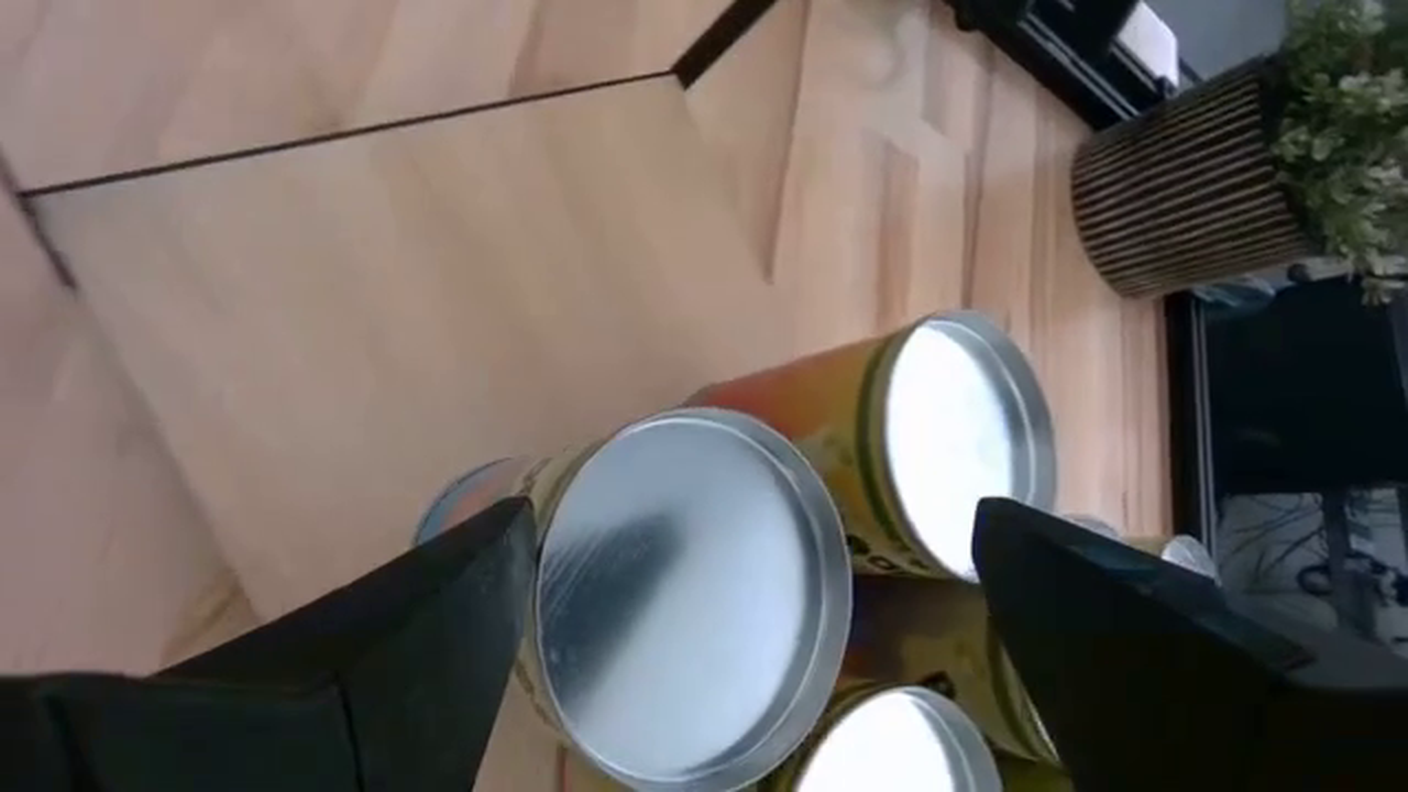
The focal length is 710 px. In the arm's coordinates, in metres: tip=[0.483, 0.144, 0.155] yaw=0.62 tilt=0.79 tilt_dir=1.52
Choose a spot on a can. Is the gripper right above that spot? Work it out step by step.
Can: pixel (691, 586)
Spot straight below the gripper: (690, 528)
Error right in the image ≈ 0.001 m
Error up in the image ≈ -0.011 m
Image right, in the arm's axes = (cos(yaw), sin(yaw)) = (cos(0.62), sin(0.62)) = (0.814, 0.581)
Image up, in the arm's axes = (-sin(yaw), cos(yaw)) = (-0.581, 0.814)
Move = error right × image right + error up × image up = 0.001 × (0.814, 0.581) + (-0.011) × (-0.581, 0.814) = (0.007, -0.008) m
Target = tip + move = (0.483, 0.144) + (0.007, -0.008) = (0.490, 0.136) m
Length of the move = √(0.007² + (-0.008)²) = 0.011 m
Lined up (within 0.02 m)? 0.011 < 0.02, so yes
